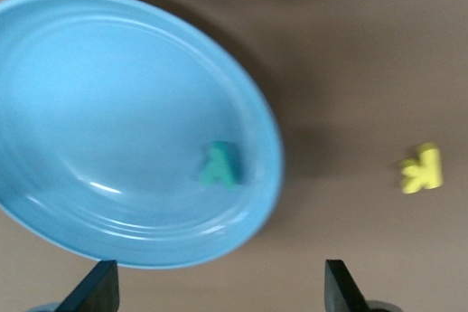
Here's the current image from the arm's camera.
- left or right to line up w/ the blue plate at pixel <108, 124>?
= left
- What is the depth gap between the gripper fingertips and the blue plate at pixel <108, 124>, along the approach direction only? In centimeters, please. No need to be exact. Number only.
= 6
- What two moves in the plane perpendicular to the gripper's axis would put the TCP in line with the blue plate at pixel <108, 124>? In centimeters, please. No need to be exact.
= left: 7 / up: 6
